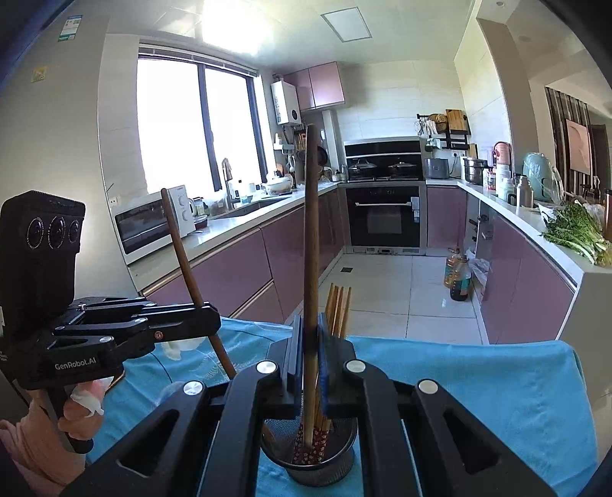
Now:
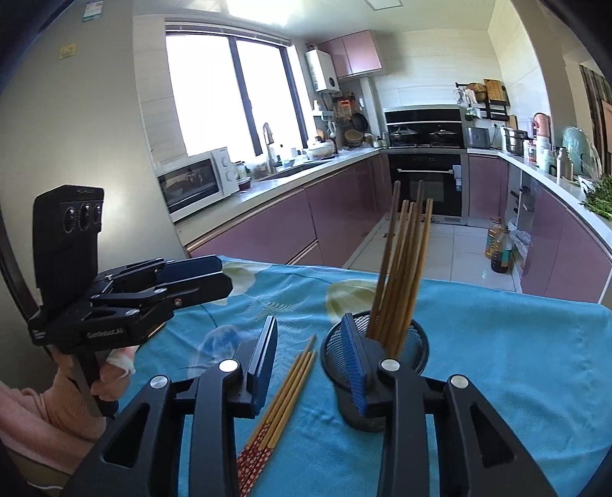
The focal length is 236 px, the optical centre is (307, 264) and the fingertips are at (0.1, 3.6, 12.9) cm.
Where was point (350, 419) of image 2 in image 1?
[296, 477]
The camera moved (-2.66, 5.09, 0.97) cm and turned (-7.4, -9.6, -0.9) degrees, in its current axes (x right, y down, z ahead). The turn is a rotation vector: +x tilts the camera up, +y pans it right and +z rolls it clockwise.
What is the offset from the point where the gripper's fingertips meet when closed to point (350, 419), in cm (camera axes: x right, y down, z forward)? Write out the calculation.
In image 1: (296, 477)
Lens distortion: too large to triangulate
Estimated depth ≈ 19.1 cm
Right of the camera ≈ 4.2 cm
Down from the camera ≈ 15.2 cm
From the fingertips = (right, down, depth) − fingertips = (4.2, 15.2, 19.1) − (0.1, 3.6, 12.9) = (4.1, 11.6, 6.2) cm
Is that point where the fingertips would close? no
